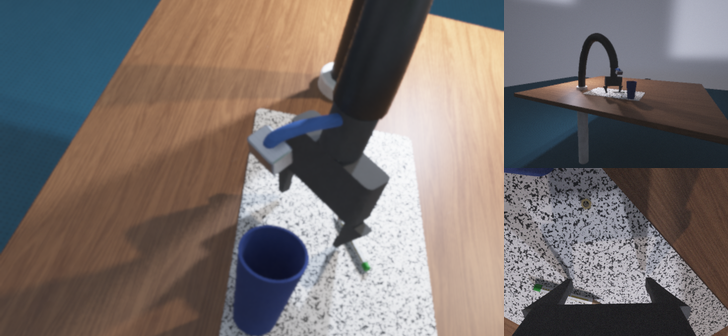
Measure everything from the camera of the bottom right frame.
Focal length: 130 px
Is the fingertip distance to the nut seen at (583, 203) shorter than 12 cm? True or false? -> True.
